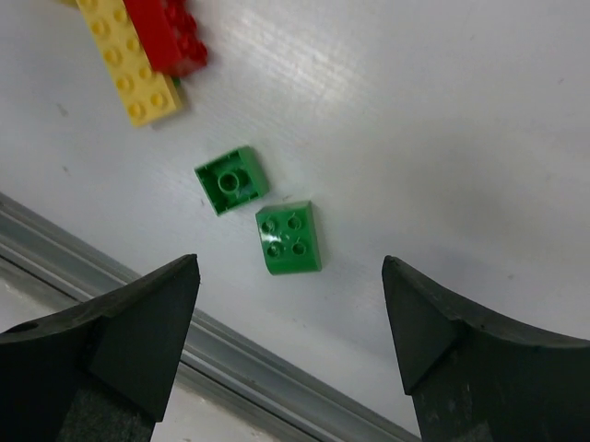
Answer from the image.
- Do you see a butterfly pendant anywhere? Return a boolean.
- false
- How far apart are the spot at pixel (391,202) and the spot at pixel (321,32) in real space, point to point? Give it in cm. A rough figure will do.
- about 11cm
- How far is it from the spot at pixel (55,20) over to the metal rail @ (240,368)? Give it in cm. A rough figure will do. If something is missing from the image, reply 'missing'.
- about 27cm
- Depth reading at the spot at pixel (287,47)? Give it in cm. A rough figure will do.
- about 21cm
